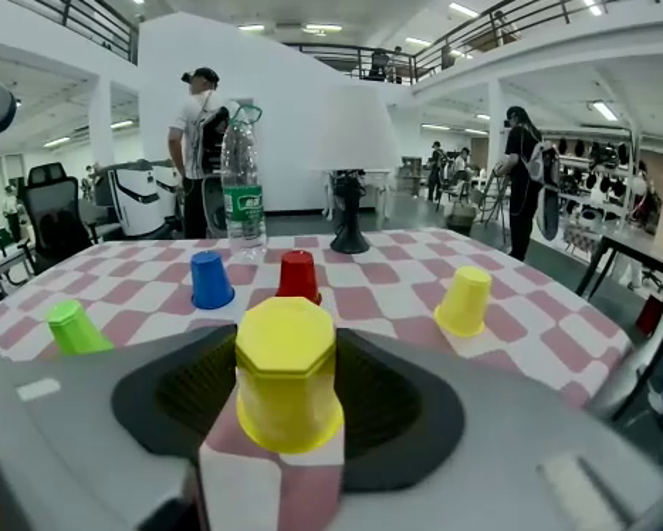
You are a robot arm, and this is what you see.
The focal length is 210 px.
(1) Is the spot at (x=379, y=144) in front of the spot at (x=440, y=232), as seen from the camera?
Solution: yes
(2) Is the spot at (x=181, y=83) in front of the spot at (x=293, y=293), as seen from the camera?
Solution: no
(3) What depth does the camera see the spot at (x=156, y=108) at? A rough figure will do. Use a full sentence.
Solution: The spot at (x=156, y=108) is at a depth of 6 feet.
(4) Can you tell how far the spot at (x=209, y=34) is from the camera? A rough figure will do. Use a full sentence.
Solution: Along the camera's viewing axis, the spot at (x=209, y=34) is 5 feet out.
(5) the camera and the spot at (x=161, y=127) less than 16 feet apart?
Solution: yes
